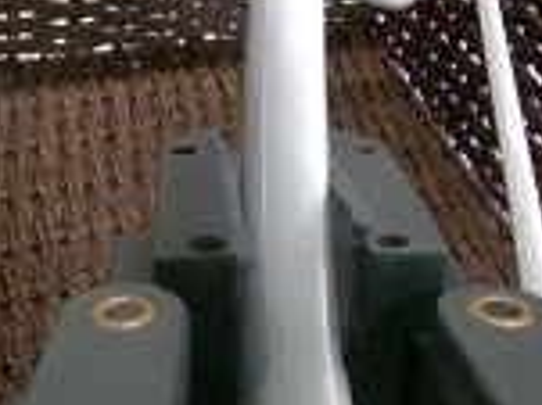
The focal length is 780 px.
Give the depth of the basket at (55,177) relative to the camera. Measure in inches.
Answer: about 13.2 in
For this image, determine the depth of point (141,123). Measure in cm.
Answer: about 37.0 cm
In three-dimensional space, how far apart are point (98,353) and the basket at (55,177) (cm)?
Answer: about 27.5 cm
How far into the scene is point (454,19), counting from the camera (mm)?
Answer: about 398 mm
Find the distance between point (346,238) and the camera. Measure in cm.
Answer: about 9.3 cm
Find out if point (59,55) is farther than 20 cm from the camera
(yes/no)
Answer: yes
